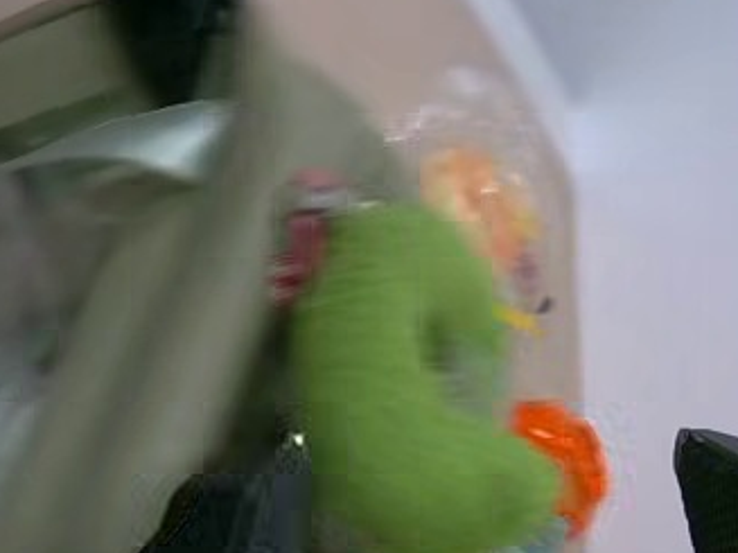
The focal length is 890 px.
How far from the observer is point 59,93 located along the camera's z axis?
8.21 inches

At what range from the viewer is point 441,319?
0.522 ft

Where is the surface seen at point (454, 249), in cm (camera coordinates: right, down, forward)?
(1.6, -0.5, 16.5)

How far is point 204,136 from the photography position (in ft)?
0.54

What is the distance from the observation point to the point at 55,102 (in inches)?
8.25

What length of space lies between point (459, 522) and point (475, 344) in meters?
0.05

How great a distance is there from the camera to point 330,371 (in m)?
0.13

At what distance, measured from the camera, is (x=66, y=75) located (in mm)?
207

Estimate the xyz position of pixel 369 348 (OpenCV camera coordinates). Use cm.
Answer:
(0.0, 1.1, 13.5)

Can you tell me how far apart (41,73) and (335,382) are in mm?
121

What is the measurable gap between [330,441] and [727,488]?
0.06m

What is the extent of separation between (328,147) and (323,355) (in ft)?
0.18

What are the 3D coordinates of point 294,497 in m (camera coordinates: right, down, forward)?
(-0.008, 0.025, 0.098)

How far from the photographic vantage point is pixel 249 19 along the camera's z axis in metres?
0.19

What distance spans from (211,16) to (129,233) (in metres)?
0.06

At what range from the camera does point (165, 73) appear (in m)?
0.19

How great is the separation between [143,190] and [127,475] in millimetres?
55

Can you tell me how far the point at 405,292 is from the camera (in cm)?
14.9
